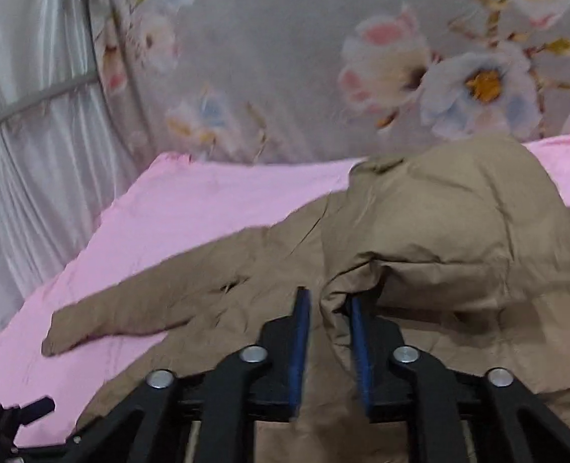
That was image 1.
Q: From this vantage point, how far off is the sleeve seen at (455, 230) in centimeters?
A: 11.3
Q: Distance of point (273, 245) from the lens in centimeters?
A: 42.0
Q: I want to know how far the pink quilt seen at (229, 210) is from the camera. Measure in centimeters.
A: 59.2
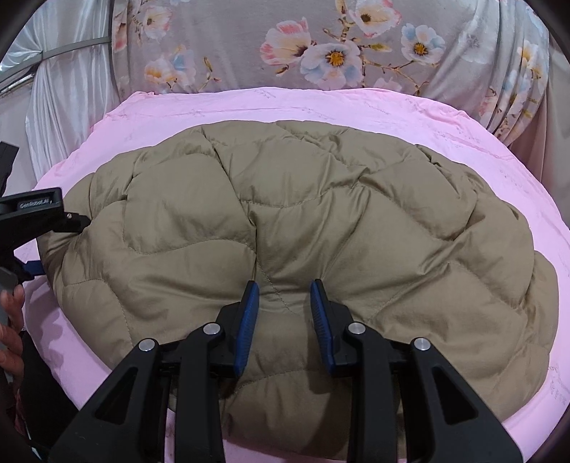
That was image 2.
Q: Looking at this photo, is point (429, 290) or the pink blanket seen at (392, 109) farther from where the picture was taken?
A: pink blanket seen at (392, 109)
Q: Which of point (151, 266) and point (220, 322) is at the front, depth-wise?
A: point (220, 322)
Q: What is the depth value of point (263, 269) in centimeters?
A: 12.1
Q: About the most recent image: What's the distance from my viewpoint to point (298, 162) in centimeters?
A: 14.6
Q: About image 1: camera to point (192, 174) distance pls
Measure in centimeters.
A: 76.4
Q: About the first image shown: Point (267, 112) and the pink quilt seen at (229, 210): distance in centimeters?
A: 22.1
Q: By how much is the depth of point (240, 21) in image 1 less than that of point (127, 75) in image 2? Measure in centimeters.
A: 10.9
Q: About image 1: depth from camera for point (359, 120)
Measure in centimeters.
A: 54.3
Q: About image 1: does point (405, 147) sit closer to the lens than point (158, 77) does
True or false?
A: True.
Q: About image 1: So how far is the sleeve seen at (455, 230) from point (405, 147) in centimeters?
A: 48.0
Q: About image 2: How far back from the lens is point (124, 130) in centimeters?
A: 50.7
